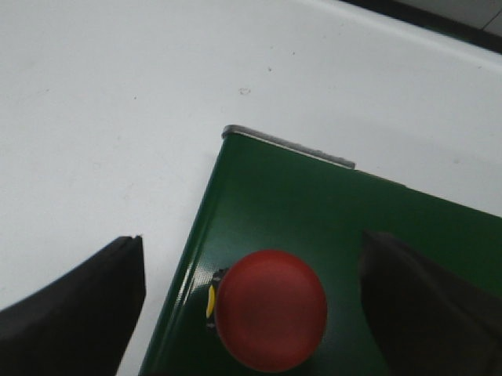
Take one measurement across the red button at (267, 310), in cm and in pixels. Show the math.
Actual size: about 3.7 cm
Edges: (215, 310), (326, 310)
Size in the image = 326 - 215 = 111 px
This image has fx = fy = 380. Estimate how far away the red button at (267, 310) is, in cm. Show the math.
Depth = focal length * actual size / size in the image = 380 * 3.7 / 111 = 12.7 cm
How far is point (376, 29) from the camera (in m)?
0.35
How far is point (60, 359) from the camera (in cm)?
7.2
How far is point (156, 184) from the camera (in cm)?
28.4
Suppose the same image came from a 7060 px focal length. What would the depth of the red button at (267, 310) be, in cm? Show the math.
Depth = focal length * actual size / size in the image = 7060 * 3.7 / 111 = 235.3 cm
